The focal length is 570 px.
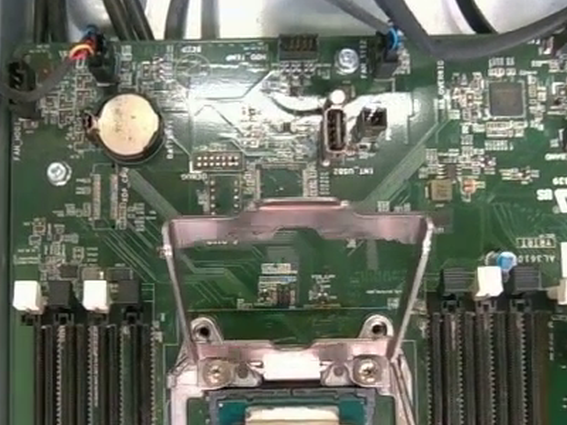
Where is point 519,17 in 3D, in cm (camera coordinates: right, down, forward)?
(8.3, -6.8, 20.8)

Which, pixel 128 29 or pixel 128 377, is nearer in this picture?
pixel 128 377

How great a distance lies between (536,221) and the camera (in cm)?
18.4

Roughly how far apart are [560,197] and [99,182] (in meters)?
0.149

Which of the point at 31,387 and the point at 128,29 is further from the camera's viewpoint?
the point at 128,29

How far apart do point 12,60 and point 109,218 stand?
0.057 m

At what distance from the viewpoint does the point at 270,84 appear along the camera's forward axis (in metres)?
0.188

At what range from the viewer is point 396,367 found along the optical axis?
0.571 feet

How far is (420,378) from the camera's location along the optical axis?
174 millimetres

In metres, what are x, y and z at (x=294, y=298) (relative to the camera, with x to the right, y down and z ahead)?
(0.003, 0.027, 0.178)

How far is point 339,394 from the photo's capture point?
0.168m

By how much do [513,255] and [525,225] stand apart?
1.0 cm

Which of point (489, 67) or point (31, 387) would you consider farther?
point (489, 67)

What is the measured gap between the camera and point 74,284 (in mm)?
163

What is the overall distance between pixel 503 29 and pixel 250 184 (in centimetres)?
10.7

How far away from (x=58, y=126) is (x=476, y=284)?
14.0 cm

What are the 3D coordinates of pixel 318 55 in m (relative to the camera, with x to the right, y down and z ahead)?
(0.011, -0.051, 0.190)

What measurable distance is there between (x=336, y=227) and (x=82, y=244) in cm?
8.1

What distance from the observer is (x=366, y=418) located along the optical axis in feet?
0.546

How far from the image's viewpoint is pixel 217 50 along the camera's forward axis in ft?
0.622

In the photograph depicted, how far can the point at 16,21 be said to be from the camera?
19.1 cm
